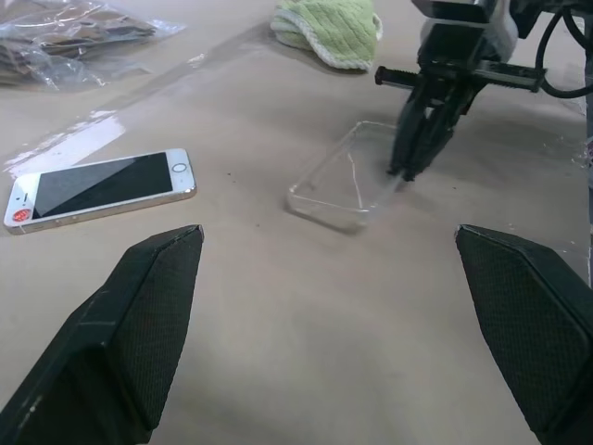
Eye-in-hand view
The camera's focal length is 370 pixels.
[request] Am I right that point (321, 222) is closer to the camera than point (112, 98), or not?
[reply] Yes.
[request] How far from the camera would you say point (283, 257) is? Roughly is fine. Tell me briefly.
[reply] Around 8in.
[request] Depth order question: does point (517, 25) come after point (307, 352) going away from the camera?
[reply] Yes.
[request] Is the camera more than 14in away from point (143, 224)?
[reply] No.
